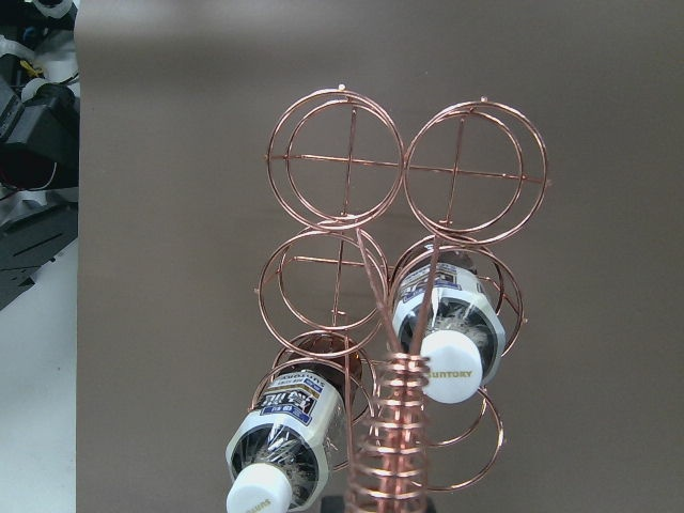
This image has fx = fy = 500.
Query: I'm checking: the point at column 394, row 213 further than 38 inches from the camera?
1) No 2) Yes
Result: 1
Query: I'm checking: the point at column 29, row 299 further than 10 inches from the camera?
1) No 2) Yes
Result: 2
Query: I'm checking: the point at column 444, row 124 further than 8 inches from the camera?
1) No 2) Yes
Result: 2
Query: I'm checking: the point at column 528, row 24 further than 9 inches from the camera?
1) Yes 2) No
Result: 1
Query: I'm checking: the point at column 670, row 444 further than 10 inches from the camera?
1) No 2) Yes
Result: 2
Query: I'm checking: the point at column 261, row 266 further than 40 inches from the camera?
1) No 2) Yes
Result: 1
